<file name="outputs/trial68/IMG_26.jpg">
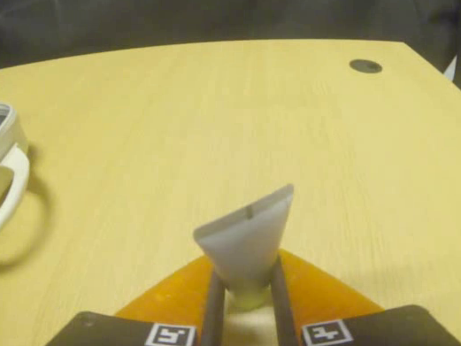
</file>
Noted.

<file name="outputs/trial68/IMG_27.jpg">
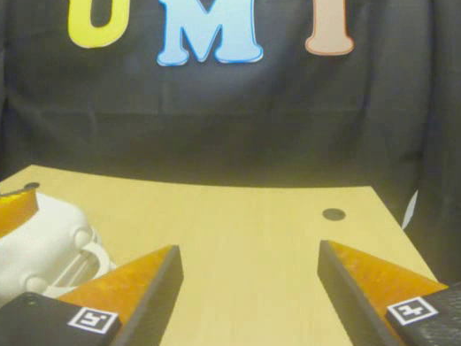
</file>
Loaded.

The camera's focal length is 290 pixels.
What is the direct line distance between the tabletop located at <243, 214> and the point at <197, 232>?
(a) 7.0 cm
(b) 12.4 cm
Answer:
b
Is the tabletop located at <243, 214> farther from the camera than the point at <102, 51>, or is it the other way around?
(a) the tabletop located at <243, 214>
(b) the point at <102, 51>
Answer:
b
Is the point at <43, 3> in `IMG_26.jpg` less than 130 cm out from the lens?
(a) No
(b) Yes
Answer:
b
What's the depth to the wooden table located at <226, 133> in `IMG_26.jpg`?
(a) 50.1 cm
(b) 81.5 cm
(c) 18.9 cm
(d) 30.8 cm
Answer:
d
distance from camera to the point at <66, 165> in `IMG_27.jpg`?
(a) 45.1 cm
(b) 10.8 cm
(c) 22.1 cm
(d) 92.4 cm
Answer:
d
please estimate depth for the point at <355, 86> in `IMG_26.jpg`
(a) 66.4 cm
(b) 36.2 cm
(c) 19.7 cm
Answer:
b
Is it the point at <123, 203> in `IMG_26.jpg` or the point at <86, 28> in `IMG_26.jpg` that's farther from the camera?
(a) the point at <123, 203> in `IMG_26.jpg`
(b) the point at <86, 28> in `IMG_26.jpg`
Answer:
b
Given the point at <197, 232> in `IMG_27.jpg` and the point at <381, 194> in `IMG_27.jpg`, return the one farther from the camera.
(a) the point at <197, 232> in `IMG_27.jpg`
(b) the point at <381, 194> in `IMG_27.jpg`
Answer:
b
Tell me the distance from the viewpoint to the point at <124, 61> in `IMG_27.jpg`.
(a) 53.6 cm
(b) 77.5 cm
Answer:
b
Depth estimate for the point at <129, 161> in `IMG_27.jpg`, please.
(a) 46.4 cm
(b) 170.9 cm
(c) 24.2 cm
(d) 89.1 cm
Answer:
d
